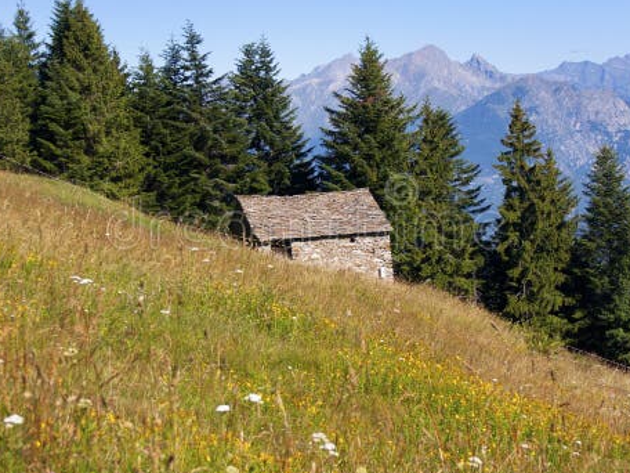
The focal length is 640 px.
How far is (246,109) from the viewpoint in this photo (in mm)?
44922

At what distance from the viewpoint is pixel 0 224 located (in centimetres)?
714

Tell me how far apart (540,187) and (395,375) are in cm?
3959

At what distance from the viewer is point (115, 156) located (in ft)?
126

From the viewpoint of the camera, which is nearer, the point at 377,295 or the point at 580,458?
the point at 580,458

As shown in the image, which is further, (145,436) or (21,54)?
(21,54)

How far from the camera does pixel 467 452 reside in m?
4.33

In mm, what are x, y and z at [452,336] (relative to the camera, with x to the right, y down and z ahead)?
(2070, 1500, 9670)

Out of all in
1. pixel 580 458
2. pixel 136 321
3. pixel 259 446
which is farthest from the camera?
pixel 136 321

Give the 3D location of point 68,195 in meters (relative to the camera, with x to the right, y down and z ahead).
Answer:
(-9.35, -1.56, 24.14)

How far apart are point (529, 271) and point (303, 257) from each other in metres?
17.9

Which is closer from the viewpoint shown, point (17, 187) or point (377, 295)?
point (377, 295)

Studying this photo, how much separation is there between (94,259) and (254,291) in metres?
1.98

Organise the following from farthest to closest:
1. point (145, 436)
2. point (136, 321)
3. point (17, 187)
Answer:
point (17, 187), point (136, 321), point (145, 436)

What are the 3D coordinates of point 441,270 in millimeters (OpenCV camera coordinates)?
(8122, 2146, 41089)

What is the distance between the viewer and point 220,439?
3.33 meters

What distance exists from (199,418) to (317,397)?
1476 millimetres

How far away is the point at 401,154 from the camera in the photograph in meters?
42.3

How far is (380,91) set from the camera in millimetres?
42793

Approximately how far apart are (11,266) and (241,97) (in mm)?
39975

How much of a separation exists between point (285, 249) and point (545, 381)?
25.2 meters

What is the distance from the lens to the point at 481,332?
12.2 metres

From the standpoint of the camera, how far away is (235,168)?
1691 inches
